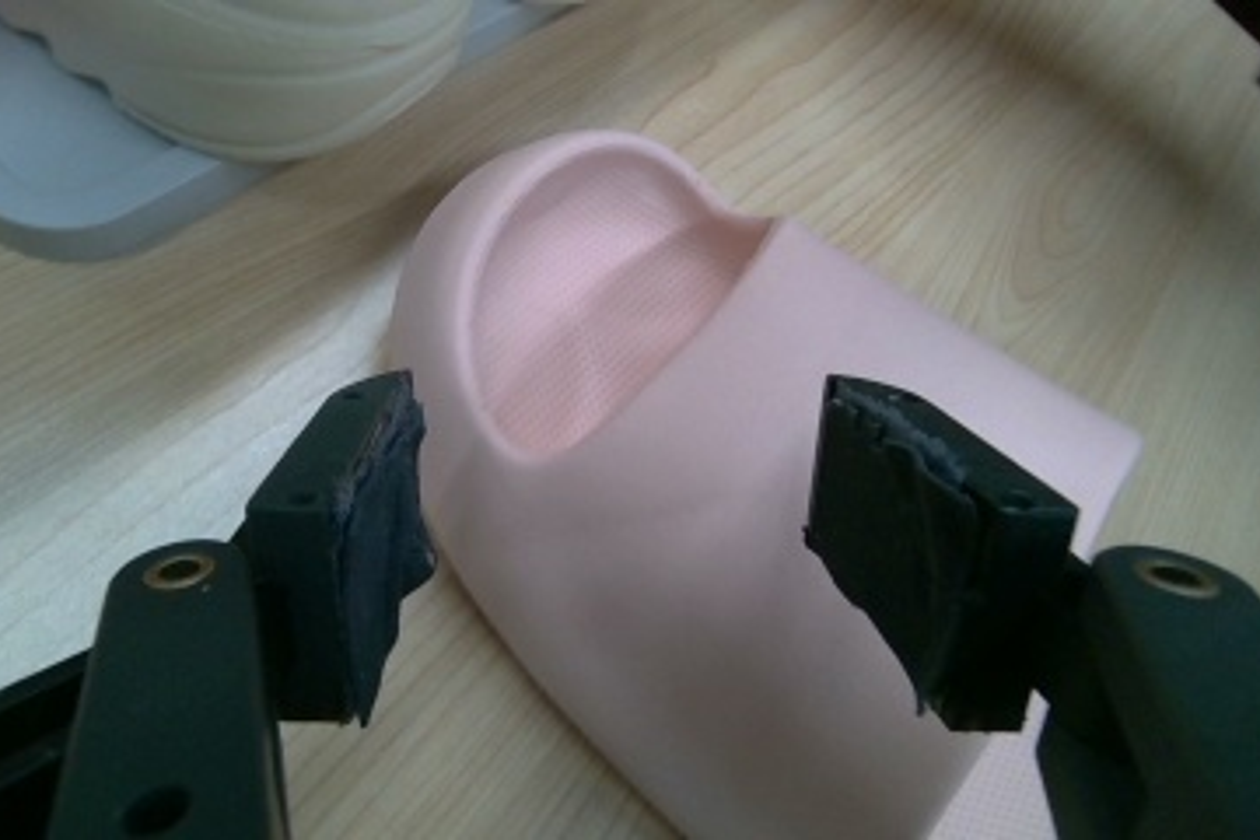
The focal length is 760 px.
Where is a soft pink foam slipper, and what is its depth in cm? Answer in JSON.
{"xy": [628, 323], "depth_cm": 17.4}
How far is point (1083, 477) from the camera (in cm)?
11.8
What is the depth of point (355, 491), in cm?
7.4
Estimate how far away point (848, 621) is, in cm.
10.6
